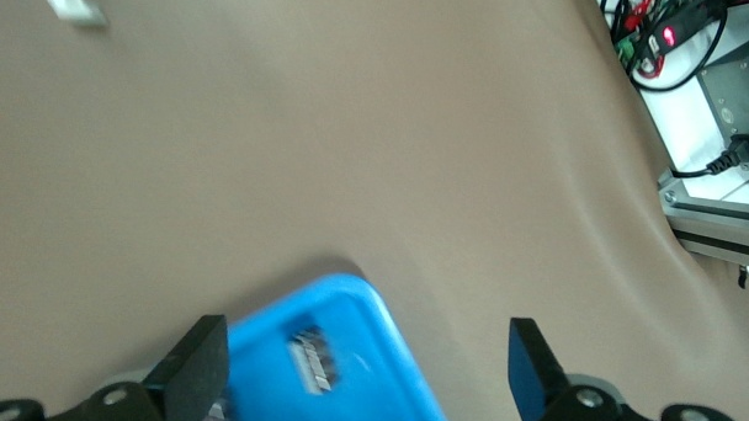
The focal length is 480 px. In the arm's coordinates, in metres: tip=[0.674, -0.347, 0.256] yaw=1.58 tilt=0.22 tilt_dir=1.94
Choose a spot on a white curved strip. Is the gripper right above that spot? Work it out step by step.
White curved strip: pixel (69, 4)
Where the gripper would land: (326, 231)
Error right in the picture: about -0.189 m
Error up in the picture: about 0.184 m
Picture right, in the arm's axes = (cos(yaw), sin(yaw)) = (cos(1.58), sin(1.58)) = (-0.009, 1.000)
Picture up, in the arm's axes = (-sin(yaw), cos(yaw)) = (-1.000, -0.009)
Move = error right * picture right + error up * picture up = -0.189 * (-0.009, 1.000) + 0.184 * (-1.000, -0.009) = (-0.182, -0.191) m
Target = tip + move = (0.674, -0.347) + (-0.182, -0.191) = (0.492, -0.538) m
Distance to move = sqrt((-0.182)^2 + (-0.191)^2) = 0.264 m
Lined up (within 0.02 m)? 0.264 >= 0.02, so no
